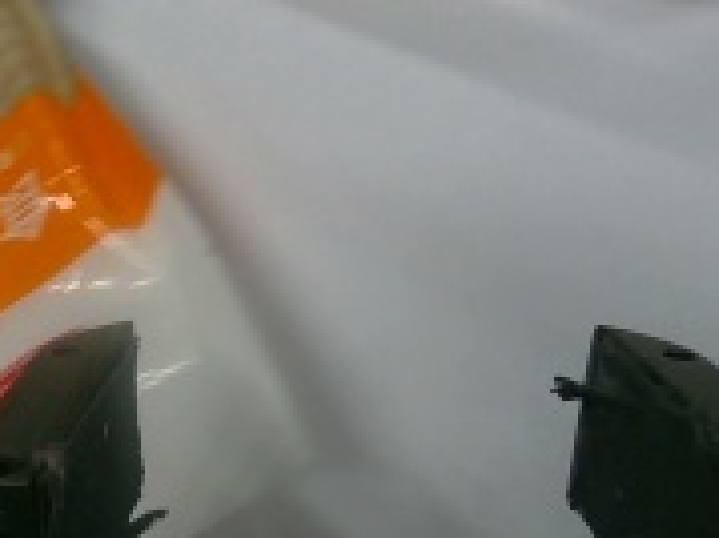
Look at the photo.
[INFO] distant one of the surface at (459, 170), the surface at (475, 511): surface at (459, 170)
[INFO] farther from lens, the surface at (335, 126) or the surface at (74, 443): surface at (335, 126)
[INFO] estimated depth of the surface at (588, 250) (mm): 150
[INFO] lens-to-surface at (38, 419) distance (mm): 77
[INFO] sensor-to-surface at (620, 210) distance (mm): 153
